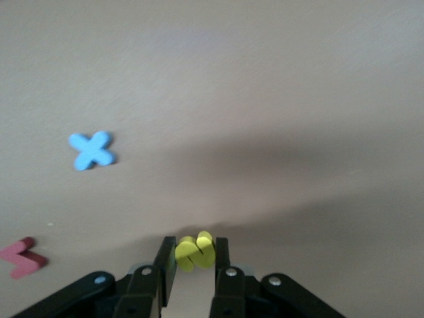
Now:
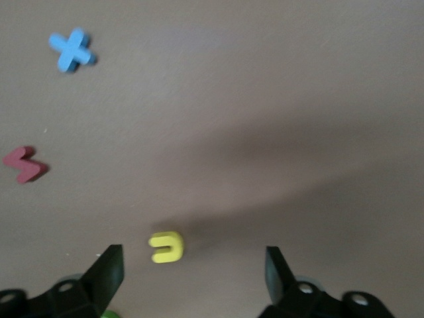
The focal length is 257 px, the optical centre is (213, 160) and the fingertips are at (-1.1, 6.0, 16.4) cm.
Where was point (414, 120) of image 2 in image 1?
out of view
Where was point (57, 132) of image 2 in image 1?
[63, 225]
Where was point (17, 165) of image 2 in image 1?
[13, 260]
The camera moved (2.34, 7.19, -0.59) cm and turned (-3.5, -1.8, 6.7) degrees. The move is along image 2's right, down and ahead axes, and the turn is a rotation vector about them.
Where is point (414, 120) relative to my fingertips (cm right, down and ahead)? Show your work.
Same point in image 1: out of view, so can't triangulate
Estimated depth ≈ 18.9 cm
Right of the camera = (x - centre x) × depth / focal length = (414 - 213) × 18.9 / 257 = 14.8 cm
Down from the camera = (y - centre y) × depth / focal length = (120 - 160) × 18.9 / 257 = -2.9 cm
From the fingertips = (right, down, depth) - fingertips = (14.8, -2.9, 18.9) - (-1.1, 6.0, 16.4) = (15.9, -8.9, 2.5) cm
Would the fingertips close on that exact spot? no
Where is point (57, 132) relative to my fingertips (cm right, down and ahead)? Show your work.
Same point in image 1: (63, 225)
Lens distortion: small
Corrected for the turn = (63, 225) rotated by (3.5, 1.8, -6.7) degrees = (83, 224)
Shift in y = 224 - 132 = 92 px
Pixels from centre = 224 - 160 = 64 px
Depth = (focal length × move down - pixels from centre × move ahead) / shift = (257 × 7.19 - 64 × (-0.59)) / 92 = (1847.83 - (-37.76)) / 92 = 1885.59 / 92 = 20.5 cm
Right of the camera ≈ -12.6 cm
Down from the camera ≈ -2.2 cm
From the fingertips = (right, down, depth) - fingertips = (-12.6, -2.2, 20.5) - (-1.1, 6.0, 16.4) = (-11.5, -8.2, 4.1) cm
Would the fingertips close on that exact spot? no
